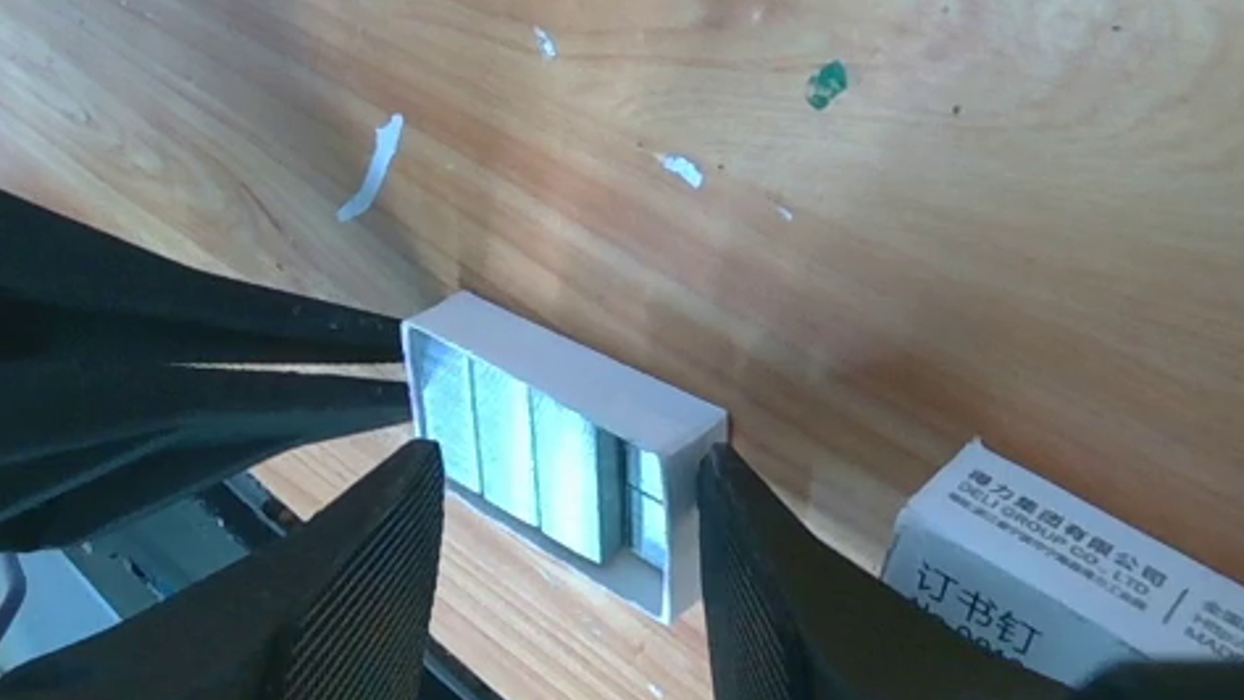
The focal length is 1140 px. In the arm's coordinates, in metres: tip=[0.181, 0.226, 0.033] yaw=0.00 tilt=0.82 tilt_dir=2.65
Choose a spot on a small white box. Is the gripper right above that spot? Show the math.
Small white box: pixel (572, 440)
Where the gripper would land: (601, 444)
Error right in the image ≈ -0.006 m
Error up in the image ≈ -0.002 m
Image right, in the arm's axes = (cos(yaw), sin(yaw)) = (cos(0.00), sin(0.00)) = (1.000, 0.000)
Image up, in the arm's axes = (-sin(yaw), cos(yaw)) = (0.000, 1.000)
Move = error right × image right + error up × image up = -0.006 × (1.000, 0.000) + (-0.002) × (0.000, 1.000) = (-0.006, -0.002) m
Goal = tip + move = (0.181, 0.226) + (-0.006, -0.002) = (0.175, 0.224) m
Length of the move = √((-0.006)² + (-0.002)²) = 0.006 m
Lined up (within 0.02 m)? 0.006 < 0.02, so yes
